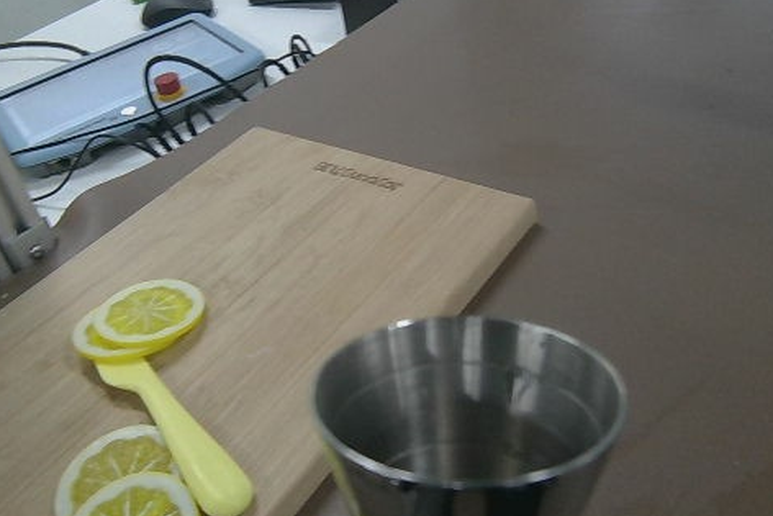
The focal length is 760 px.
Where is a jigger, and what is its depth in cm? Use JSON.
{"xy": [469, 430], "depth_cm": 14.5}
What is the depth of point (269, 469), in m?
0.331
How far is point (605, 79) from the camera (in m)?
0.593
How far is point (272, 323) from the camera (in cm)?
40.4
